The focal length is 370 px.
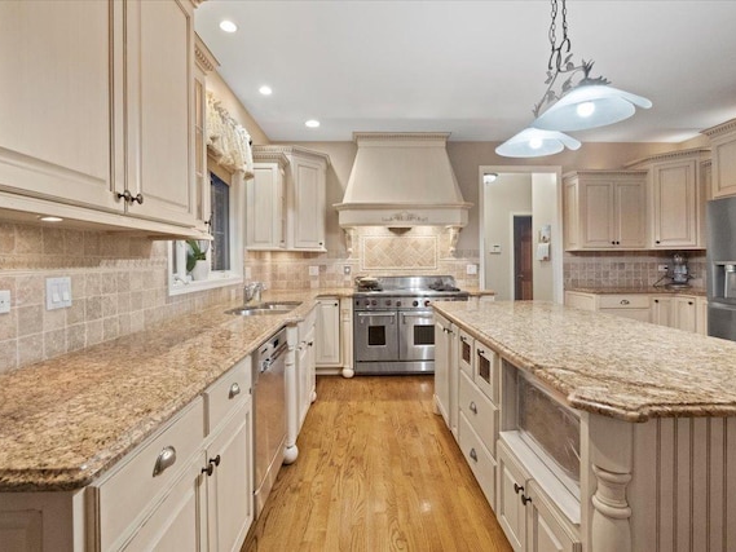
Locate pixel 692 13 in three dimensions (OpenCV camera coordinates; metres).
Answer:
(2.04, -1.65, 2.34)

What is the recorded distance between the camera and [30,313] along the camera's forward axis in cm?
124

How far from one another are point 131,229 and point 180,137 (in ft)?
1.53

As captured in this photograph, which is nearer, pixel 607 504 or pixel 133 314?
pixel 607 504

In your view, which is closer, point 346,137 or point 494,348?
point 494,348

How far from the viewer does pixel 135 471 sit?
2.54 feet

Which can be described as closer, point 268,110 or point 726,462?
point 726,462

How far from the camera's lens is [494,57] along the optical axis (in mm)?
2820

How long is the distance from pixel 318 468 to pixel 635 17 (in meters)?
3.44

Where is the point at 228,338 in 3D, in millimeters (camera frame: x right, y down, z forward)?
(-628, 279, 1678)

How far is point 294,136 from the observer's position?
4497 mm

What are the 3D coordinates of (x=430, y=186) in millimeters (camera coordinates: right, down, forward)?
(714, -1026, 4275)

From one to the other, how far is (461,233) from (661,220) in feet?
7.52

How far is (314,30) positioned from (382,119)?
156 cm

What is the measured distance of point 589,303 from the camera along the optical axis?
14.2 ft

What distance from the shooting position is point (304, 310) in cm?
268

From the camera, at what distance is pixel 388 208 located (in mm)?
4179

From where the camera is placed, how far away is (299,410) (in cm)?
248

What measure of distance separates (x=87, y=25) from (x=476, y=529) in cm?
239

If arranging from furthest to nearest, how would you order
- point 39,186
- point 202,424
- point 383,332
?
point 383,332 > point 202,424 > point 39,186

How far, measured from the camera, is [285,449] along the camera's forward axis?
7.34 feet

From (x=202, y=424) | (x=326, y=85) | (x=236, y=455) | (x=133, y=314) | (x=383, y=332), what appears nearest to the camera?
(x=202, y=424)

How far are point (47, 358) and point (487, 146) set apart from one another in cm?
469
